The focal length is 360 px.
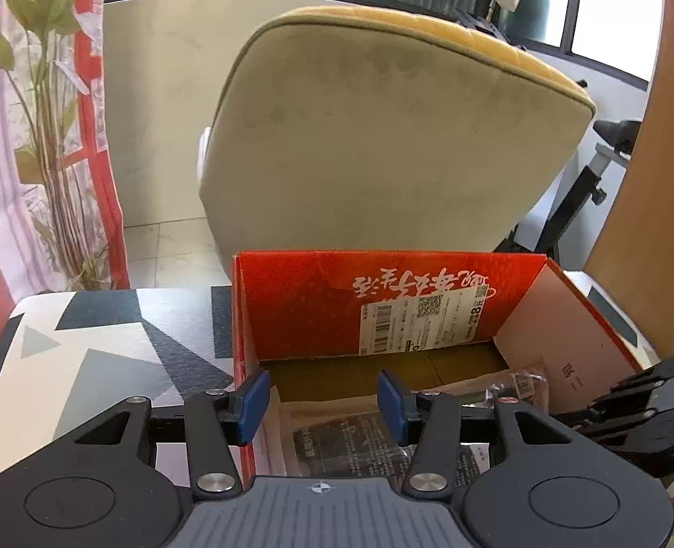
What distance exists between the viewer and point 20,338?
28.8 centimetres

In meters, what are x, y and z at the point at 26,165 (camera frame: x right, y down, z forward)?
(-0.410, -0.153, 0.328)

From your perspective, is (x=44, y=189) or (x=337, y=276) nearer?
(x=337, y=276)

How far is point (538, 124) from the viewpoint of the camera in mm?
304

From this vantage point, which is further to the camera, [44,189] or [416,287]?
[44,189]

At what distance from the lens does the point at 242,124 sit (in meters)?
0.29

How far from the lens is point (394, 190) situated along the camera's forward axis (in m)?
0.35

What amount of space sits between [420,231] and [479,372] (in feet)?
0.56

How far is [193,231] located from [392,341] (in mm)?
1375

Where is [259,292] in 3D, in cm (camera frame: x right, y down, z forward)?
(-6.0, 1.4, 27.2)

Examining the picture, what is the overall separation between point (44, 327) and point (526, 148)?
57.3 centimetres

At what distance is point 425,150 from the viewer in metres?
0.31

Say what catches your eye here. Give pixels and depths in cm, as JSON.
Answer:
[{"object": "pale upholstered chair", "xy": [377, 135], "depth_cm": 29.8}, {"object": "worktop", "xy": [88, 347], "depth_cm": 30.5}, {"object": "tall leafy plant", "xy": [40, 111], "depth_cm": 33.3}]

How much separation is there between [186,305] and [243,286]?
165 millimetres

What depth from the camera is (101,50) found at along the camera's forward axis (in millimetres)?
465

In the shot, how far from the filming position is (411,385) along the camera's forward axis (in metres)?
0.33

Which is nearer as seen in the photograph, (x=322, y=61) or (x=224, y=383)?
(x=322, y=61)

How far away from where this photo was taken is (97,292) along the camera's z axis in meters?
0.37
